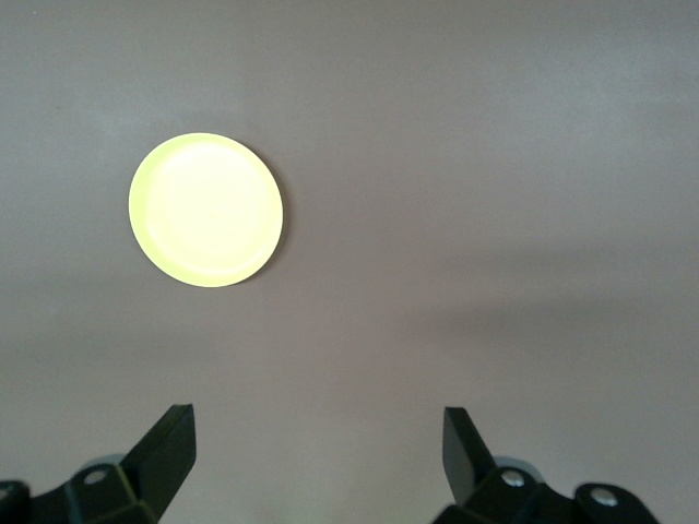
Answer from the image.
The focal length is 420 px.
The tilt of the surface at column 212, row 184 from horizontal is 1°.
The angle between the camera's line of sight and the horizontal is 79°.
